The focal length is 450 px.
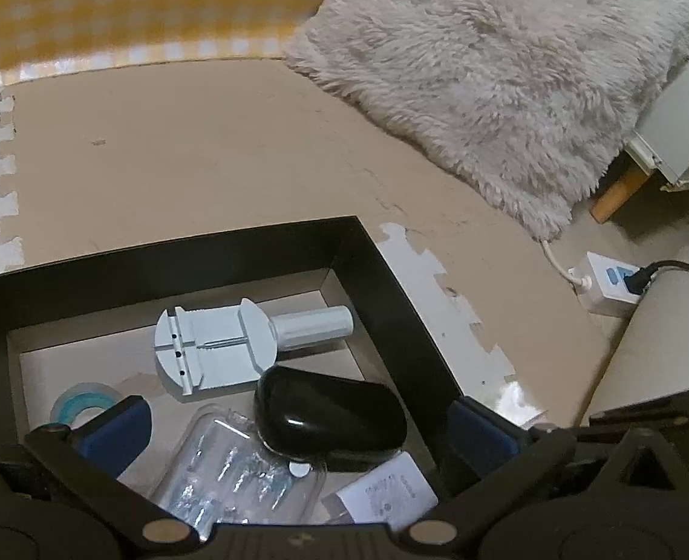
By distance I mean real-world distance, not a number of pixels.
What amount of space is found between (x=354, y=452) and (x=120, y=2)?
1.389 feet

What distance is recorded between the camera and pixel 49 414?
0.604 feet

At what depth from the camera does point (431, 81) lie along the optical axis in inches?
15.39

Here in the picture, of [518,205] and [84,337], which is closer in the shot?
[84,337]

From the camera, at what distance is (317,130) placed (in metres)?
0.411

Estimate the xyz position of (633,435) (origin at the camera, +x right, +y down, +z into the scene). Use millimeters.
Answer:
(68, 35, 85)

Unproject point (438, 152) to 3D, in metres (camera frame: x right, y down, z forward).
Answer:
(0.093, -0.125, 0.426)

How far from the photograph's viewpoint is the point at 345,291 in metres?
0.263

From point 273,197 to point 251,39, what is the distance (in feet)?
0.820

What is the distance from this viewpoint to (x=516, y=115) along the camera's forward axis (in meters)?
0.377

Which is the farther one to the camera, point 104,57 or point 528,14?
point 104,57

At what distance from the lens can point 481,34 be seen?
0.356 m

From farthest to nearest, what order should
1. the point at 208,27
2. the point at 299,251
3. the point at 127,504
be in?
the point at 208,27, the point at 299,251, the point at 127,504

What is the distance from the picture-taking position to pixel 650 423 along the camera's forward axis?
0.152 m

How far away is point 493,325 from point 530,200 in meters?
0.164

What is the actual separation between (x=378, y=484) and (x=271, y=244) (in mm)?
133

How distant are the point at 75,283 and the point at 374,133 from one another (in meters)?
0.336

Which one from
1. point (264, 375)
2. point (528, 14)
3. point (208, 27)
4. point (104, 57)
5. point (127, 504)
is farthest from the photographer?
point (208, 27)

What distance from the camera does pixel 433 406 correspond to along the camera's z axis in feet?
0.704

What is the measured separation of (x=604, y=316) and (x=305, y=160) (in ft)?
1.076

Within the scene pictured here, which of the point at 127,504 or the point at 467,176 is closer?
the point at 127,504

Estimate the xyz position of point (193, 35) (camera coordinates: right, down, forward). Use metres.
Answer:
(-0.156, -0.266, 0.416)

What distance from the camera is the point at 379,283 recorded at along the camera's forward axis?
23.7 centimetres
